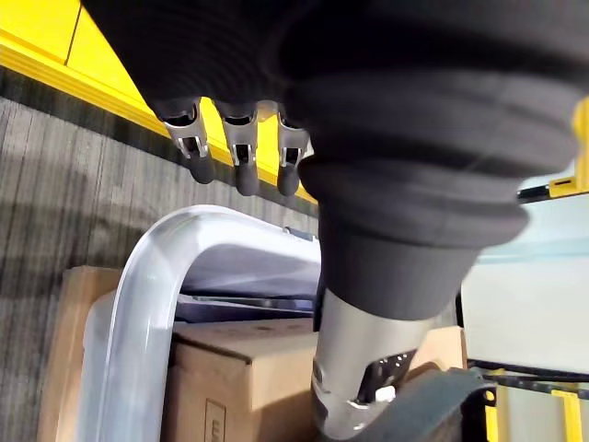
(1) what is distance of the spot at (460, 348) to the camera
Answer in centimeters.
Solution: approximately 26.9cm
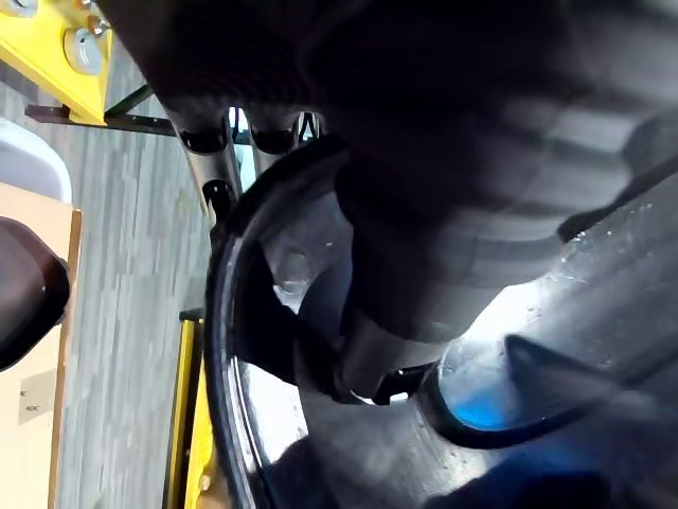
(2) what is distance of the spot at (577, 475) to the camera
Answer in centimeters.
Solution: approximately 11.2cm
